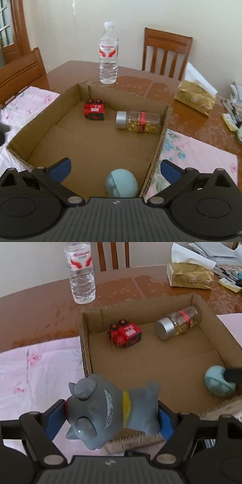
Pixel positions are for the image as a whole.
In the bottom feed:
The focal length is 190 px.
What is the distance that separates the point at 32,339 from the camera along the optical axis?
41.3 centimetres

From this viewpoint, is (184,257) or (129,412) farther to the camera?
(184,257)

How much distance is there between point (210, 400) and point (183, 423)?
231 millimetres

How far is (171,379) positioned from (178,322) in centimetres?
11.0

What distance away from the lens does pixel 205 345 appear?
1.172ft

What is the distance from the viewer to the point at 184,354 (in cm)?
35.0

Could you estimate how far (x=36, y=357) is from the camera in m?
0.369

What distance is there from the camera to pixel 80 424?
116 millimetres

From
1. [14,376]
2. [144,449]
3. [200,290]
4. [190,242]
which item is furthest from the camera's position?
[190,242]

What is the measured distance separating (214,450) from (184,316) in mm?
325

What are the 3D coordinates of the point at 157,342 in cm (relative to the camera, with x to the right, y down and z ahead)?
(7.1, -4.0, 37.0)

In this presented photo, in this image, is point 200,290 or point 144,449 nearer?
point 144,449

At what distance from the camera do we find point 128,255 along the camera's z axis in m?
1.071

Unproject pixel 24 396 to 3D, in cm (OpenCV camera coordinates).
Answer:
(-17.5, 6.3, 31.6)

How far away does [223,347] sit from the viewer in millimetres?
315

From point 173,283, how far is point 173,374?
0.311 meters

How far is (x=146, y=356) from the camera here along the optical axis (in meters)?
0.351
